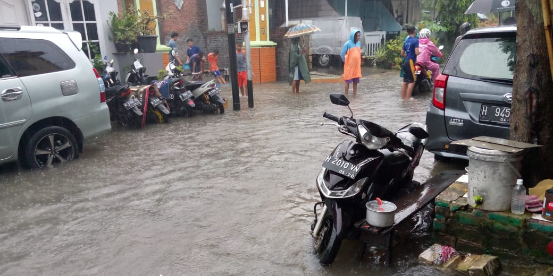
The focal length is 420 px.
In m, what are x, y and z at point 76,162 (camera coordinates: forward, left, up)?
(6.19, 2.98, -0.36)

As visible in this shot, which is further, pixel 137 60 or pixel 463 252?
pixel 137 60

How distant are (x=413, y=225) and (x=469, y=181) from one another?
84 cm

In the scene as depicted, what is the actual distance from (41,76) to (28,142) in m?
0.92

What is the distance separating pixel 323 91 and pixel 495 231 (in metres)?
10.3

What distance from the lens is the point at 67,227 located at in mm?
4082

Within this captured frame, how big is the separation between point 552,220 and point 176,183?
3.93m

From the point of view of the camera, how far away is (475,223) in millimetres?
3131

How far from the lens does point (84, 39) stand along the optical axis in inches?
402

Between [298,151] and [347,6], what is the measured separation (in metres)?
16.6

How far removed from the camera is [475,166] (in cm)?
301

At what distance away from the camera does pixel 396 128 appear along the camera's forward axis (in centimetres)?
757

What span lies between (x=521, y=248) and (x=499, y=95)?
5.80 feet

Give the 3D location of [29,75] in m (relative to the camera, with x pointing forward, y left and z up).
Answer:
(5.53, 3.29, 0.83)

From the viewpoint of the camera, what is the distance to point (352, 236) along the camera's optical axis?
3.17 meters

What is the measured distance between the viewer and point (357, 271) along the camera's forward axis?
125 inches

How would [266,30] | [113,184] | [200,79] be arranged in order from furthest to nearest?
[266,30] → [200,79] → [113,184]

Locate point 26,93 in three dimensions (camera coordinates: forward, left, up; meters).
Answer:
(5.41, 3.26, 0.58)

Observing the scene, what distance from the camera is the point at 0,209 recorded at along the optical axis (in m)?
4.57

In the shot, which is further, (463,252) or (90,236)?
(90,236)

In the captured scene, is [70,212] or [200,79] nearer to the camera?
[70,212]

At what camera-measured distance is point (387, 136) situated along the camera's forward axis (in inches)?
123

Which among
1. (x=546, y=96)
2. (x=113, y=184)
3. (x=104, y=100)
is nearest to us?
(x=546, y=96)
